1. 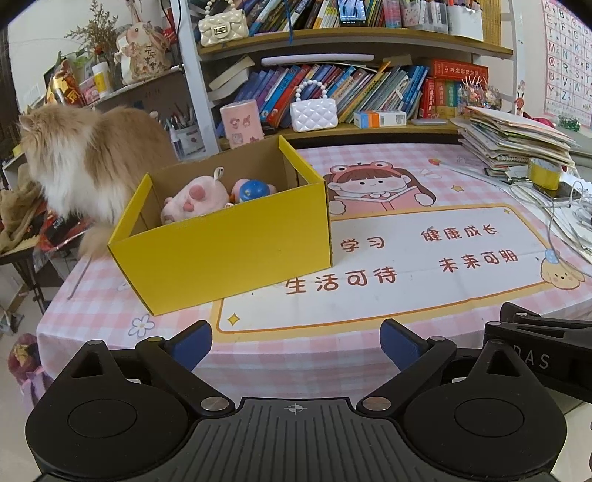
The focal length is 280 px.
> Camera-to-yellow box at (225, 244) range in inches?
11.3
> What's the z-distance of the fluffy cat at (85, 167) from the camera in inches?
14.6
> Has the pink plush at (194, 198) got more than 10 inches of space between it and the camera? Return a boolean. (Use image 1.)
True
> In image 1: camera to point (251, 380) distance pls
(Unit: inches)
11.4
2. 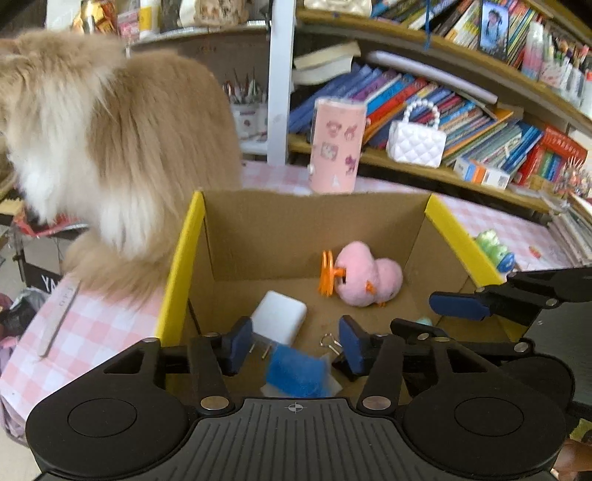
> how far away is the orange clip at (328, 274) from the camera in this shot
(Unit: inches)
11.0
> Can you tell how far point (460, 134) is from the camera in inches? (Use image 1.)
26.5
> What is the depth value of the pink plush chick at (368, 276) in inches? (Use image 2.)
10.6
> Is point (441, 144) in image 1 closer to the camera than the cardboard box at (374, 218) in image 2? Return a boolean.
False
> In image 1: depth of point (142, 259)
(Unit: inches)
10.5
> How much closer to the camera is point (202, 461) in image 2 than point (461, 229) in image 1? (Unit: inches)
13.3
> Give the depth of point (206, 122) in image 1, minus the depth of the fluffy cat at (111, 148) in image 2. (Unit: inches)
18.4
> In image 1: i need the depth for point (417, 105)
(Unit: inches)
27.7
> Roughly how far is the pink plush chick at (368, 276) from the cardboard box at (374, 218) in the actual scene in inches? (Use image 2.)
2.3
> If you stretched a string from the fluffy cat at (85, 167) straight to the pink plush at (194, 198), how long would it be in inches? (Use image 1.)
9.9
